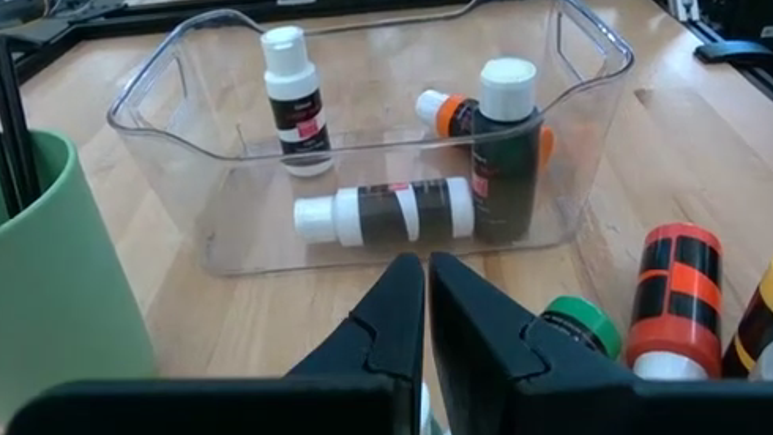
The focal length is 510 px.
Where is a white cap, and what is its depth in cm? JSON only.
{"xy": [510, 73], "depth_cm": 23.9}
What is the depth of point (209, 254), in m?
0.280
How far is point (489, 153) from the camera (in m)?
0.232
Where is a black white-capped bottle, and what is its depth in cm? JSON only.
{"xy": [292, 74], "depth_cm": 29.5}
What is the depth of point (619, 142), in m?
0.352
